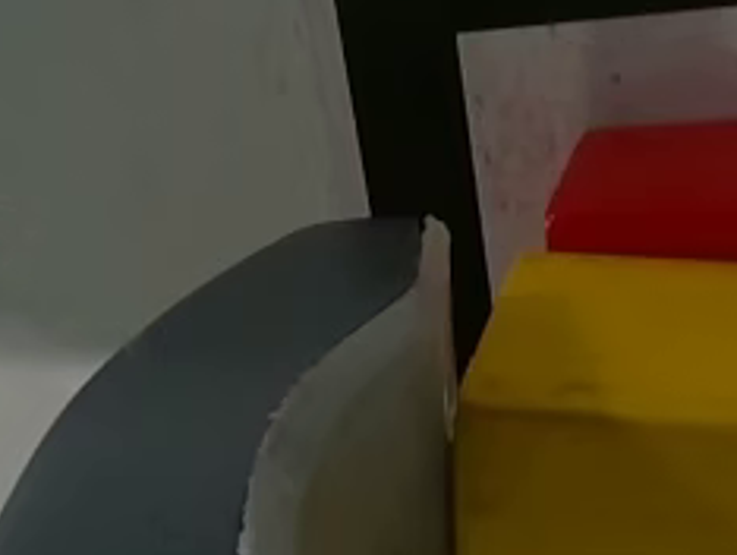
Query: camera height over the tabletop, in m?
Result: 0.183
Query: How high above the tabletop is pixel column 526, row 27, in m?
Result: 0.000
